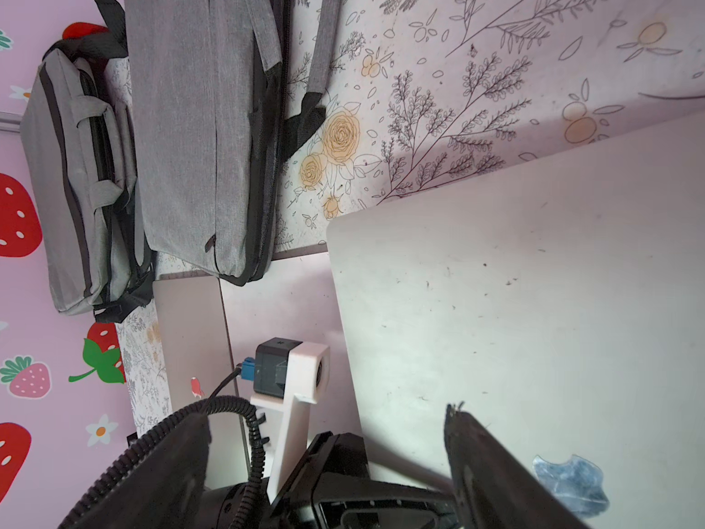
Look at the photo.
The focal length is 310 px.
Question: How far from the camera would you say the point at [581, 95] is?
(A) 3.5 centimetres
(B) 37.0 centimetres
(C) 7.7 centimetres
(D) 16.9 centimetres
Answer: D

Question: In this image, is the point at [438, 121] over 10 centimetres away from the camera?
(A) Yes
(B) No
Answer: A

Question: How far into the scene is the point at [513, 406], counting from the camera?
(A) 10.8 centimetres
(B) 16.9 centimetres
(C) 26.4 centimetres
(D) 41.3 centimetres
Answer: B

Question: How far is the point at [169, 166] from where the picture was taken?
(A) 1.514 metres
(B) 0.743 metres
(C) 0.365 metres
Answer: C

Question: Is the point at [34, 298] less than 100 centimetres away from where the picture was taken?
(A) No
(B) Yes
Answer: B

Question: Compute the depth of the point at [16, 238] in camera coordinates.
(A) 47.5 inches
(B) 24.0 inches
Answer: B

